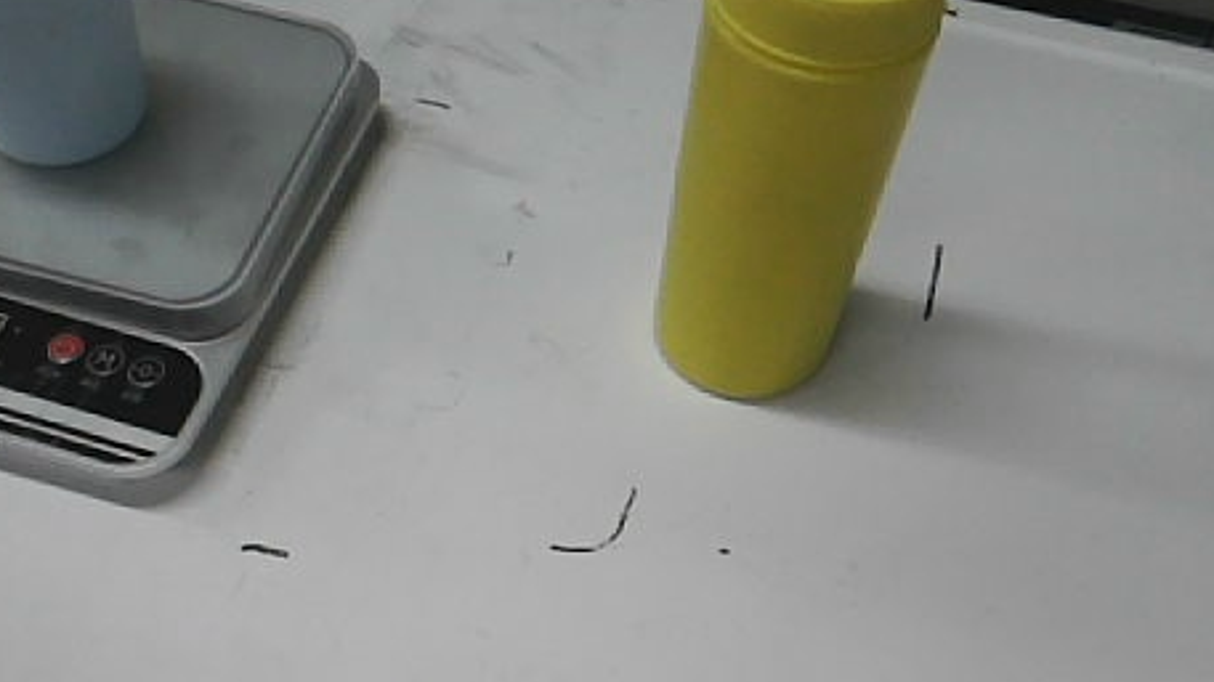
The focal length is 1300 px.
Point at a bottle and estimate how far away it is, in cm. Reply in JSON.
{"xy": [822, 3], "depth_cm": 31.7}
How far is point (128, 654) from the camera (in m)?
0.399
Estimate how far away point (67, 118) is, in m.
0.430
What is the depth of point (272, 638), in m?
0.404
